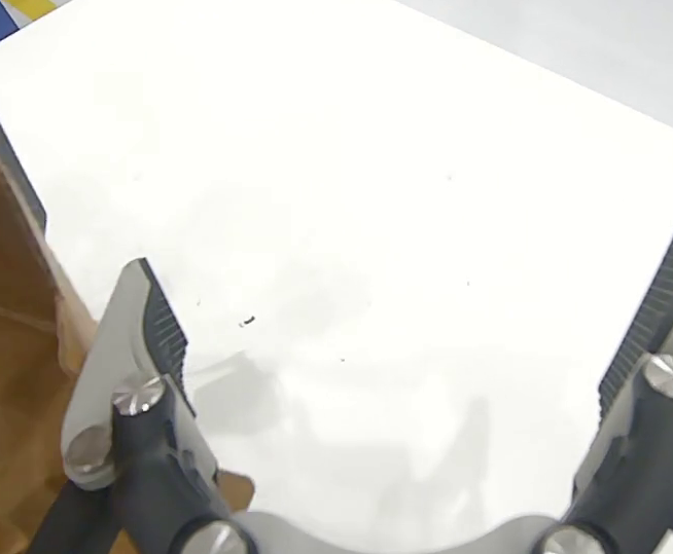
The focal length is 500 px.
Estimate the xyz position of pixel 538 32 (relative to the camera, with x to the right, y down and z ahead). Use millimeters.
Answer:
(674, -813, 1497)

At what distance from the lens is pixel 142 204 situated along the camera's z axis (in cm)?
43.7

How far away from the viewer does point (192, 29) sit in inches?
21.63

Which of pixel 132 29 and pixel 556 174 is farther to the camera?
pixel 132 29

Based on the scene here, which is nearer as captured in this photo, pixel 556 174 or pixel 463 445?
pixel 463 445

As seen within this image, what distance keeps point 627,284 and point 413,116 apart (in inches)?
9.59

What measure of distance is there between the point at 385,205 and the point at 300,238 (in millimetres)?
78

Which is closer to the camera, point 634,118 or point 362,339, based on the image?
point 362,339

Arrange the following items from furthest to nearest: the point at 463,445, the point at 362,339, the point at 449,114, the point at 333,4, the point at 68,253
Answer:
the point at 333,4
the point at 449,114
the point at 68,253
the point at 362,339
the point at 463,445

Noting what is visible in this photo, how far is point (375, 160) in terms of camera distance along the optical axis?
443 mm

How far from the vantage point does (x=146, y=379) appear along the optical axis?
0.094 m

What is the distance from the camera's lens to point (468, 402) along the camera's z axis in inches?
13.38

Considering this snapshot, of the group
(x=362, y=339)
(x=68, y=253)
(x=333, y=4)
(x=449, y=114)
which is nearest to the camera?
(x=362, y=339)

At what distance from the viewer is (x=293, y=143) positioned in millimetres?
458

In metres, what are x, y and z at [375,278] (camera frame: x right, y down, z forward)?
(0.033, -0.001, 0.389)

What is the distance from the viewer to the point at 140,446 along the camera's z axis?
3.30 inches

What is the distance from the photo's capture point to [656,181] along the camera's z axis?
16.14 inches

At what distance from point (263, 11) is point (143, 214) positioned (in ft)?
0.978

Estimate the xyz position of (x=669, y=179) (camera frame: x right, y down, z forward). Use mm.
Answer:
(302, -88, 410)

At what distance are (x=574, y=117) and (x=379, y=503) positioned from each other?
38.7 cm

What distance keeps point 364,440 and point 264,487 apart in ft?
0.228

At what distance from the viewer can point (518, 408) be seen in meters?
0.335

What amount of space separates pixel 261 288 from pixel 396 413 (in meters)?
0.139
